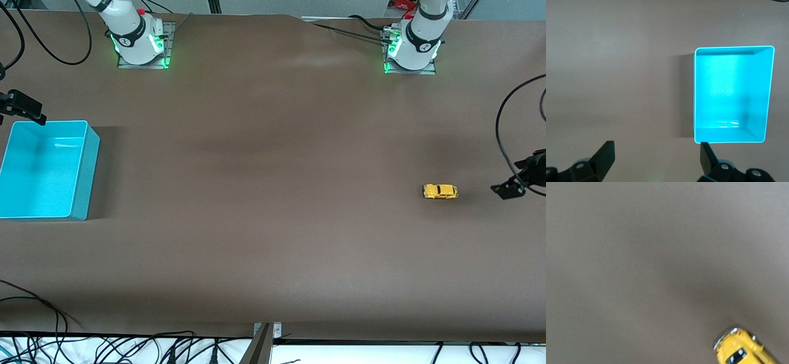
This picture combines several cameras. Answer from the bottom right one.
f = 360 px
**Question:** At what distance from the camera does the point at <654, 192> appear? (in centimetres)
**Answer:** 38.4

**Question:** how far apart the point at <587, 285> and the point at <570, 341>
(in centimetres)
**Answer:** 7.3

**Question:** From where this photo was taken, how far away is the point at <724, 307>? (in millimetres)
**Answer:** 379

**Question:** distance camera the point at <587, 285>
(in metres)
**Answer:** 0.422

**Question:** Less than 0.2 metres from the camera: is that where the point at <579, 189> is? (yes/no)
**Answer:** no

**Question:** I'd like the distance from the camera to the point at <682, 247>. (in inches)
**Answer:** 15.1

